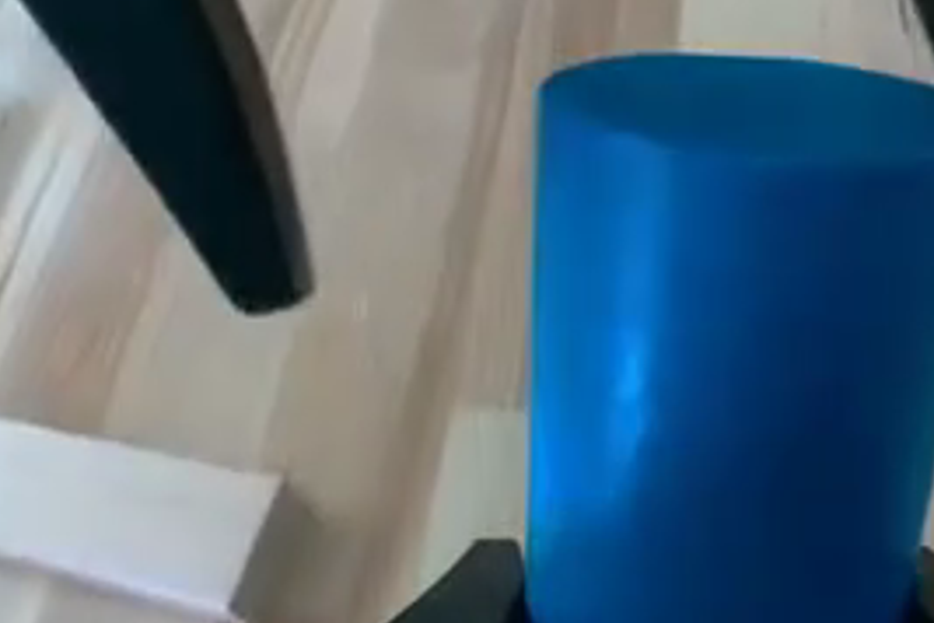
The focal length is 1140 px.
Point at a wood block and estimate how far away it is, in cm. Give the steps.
Location: (134, 519)
Edge pixels: (25, 564), (54, 431)
Size in the image = √((54 − 25)² + (564 − 431)²) = 136 px
Real size ≈ 3.1 cm
Depth = focal length × real size ÷ size in the image = 1140 × 3.1 ÷ 136 = 26.0 cm
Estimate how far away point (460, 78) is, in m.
0.306
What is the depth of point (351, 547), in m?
0.244
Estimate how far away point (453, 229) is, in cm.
28.1
